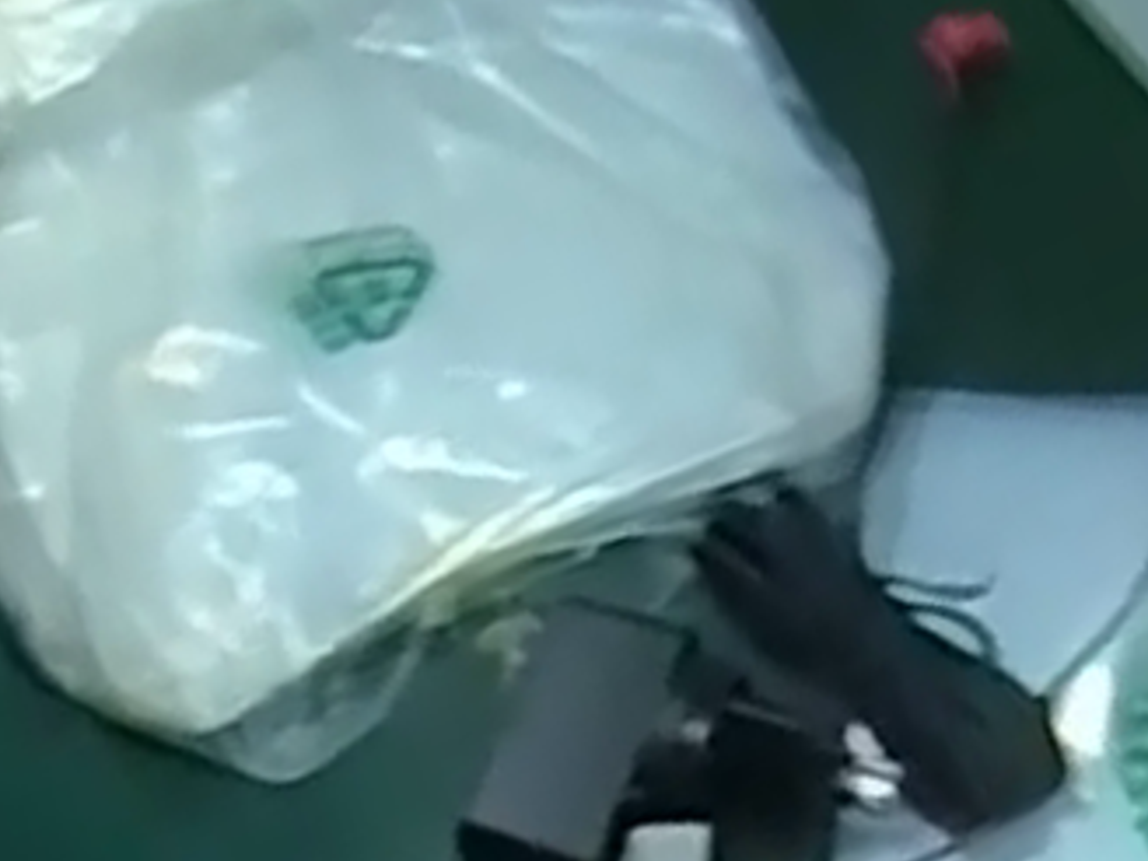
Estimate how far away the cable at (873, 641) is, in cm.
53.8
